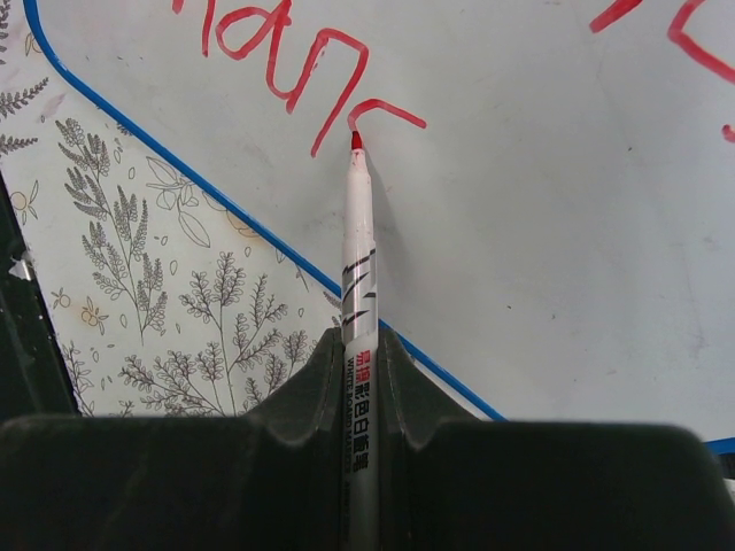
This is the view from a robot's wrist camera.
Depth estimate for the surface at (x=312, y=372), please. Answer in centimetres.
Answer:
10.0
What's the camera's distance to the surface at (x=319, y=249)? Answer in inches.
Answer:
8.2
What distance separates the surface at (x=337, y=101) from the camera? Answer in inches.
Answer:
7.8
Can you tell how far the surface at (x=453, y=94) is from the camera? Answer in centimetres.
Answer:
19.1
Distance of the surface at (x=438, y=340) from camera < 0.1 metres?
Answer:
no
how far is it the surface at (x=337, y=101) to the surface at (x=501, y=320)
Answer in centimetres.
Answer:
12.4
